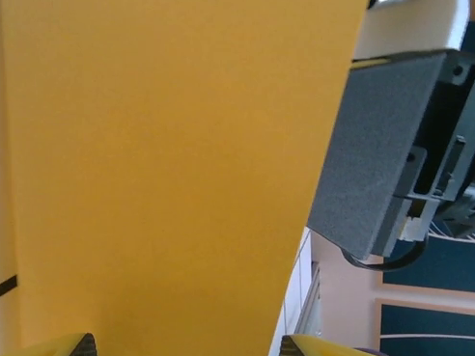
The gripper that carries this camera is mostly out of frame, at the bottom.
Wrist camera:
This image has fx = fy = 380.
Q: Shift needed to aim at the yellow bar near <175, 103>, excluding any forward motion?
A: 0.3 cm to the left / 5.7 cm up
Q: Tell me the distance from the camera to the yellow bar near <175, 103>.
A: 7.9 cm
